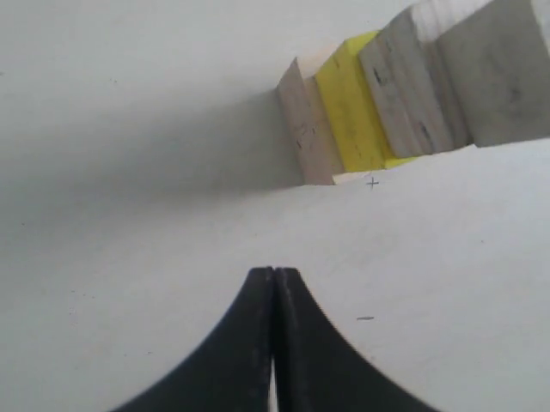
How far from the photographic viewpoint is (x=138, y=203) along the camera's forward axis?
306 mm

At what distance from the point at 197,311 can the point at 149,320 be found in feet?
0.11

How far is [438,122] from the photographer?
0.14 metres

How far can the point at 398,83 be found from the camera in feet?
0.52

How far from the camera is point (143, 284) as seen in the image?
1.008 ft

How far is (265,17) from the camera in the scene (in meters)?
0.32

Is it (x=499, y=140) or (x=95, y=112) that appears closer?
(x=499, y=140)

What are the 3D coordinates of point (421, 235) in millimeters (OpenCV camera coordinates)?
(118, 39, 339)

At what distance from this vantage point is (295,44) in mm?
320

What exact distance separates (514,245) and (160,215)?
285mm

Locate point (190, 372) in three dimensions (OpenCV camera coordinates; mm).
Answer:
(-13, 30, 68)

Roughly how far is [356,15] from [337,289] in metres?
0.21

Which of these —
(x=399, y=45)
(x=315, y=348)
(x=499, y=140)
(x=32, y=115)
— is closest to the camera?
(x=315, y=348)

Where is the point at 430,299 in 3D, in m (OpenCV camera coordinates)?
(0.125, 0.090, 0.341)

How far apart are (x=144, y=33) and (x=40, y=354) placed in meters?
0.24

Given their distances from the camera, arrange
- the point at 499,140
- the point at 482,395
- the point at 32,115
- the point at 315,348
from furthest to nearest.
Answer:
the point at 482,395 → the point at 32,115 → the point at 499,140 → the point at 315,348

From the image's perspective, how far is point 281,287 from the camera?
10.2 cm

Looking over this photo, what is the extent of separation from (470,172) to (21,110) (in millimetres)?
338

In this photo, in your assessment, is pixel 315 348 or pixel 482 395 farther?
pixel 482 395

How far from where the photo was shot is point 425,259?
0.34 m

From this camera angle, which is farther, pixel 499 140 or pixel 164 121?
pixel 164 121

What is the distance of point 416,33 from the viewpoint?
139 mm

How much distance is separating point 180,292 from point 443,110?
0.24 meters
